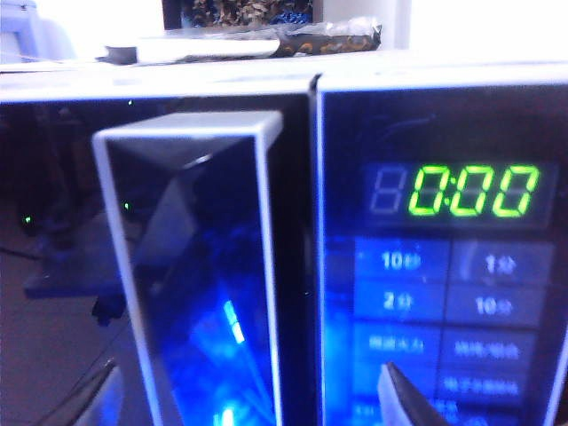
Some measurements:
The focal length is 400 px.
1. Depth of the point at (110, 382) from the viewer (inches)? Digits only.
3.6
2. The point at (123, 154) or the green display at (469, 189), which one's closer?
point at (123, 154)
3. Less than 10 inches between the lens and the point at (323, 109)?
Yes.
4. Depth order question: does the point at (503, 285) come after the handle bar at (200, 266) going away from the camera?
Yes.
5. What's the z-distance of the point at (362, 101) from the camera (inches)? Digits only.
4.3
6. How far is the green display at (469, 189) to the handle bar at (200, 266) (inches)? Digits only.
3.0
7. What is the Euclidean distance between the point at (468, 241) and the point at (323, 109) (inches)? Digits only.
2.3
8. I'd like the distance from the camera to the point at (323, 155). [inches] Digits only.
4.5
